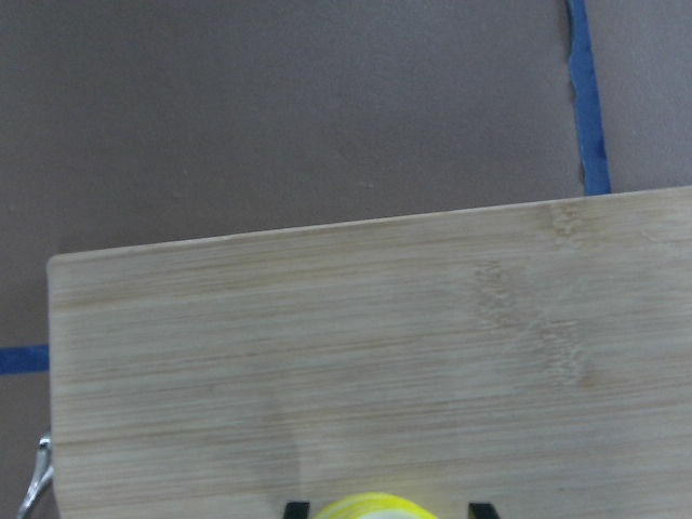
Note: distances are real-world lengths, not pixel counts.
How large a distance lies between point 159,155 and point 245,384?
0.332 feet

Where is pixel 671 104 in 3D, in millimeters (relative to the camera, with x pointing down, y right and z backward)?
(-62, 132, -202)

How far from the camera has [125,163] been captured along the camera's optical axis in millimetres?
209

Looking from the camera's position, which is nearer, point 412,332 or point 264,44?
point 412,332

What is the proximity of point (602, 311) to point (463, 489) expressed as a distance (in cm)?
8.1

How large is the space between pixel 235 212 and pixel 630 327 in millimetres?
158

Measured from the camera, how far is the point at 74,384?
184 millimetres

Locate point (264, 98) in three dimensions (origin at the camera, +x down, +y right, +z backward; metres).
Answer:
(-0.065, -0.034, -0.206)

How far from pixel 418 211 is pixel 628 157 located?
89 millimetres

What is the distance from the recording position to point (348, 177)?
206 mm

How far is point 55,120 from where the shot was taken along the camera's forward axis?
8.31 inches

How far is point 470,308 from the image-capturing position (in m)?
0.184

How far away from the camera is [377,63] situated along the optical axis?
0.205m

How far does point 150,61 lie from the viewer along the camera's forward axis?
0.209m

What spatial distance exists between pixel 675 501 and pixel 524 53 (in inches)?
7.04

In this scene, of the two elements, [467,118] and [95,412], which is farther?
[467,118]

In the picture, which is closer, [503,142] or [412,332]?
[412,332]

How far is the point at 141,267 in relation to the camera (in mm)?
189

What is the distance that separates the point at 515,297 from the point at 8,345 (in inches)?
7.95

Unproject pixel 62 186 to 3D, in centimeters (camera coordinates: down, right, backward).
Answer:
(-3.0, -11.9, -20.9)

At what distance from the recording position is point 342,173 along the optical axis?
0.206 metres
